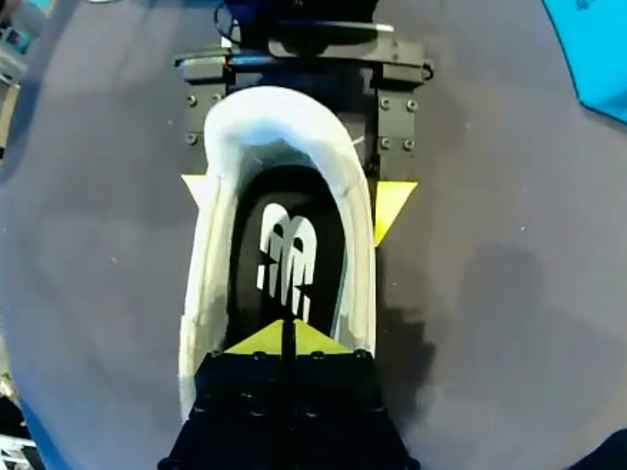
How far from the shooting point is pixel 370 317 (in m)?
0.106

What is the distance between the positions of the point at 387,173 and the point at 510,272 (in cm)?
12.9

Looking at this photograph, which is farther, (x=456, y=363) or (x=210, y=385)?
(x=456, y=363)

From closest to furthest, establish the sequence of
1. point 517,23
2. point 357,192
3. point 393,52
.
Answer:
point 357,192 → point 393,52 → point 517,23

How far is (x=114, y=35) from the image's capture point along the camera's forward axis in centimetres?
20.3

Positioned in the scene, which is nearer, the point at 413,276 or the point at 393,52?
the point at 393,52

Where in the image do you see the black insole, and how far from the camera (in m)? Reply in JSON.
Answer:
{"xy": [287, 253], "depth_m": 0.152}

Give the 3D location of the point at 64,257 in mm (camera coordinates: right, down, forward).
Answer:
(-223, 26, 204)

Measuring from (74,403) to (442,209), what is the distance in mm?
388

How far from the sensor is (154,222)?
198mm

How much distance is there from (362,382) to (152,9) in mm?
335

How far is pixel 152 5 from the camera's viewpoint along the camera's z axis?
0.201 m

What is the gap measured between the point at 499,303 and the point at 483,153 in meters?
0.108

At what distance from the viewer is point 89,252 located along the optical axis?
0.202 m

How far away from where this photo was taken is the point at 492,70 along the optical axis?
185mm

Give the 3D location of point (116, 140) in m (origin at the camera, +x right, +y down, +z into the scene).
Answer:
(-0.162, -0.076, 0.201)

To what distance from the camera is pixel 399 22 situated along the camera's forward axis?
0.620 ft

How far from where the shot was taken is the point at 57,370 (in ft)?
0.675
